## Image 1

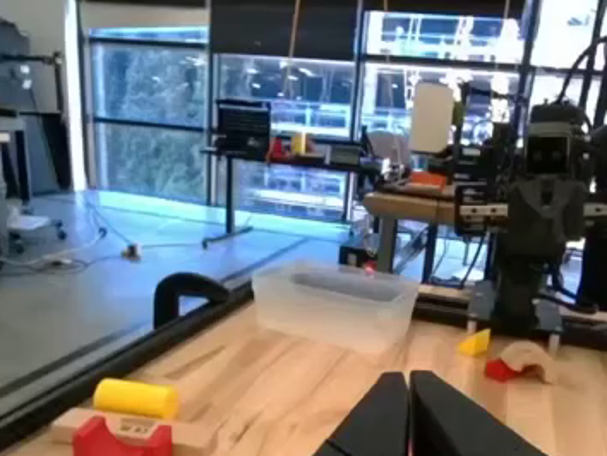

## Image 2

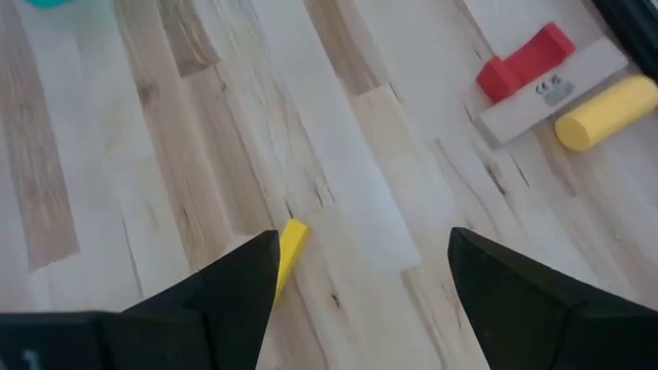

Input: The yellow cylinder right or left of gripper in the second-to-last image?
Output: Left
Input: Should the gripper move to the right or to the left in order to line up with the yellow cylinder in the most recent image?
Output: Right
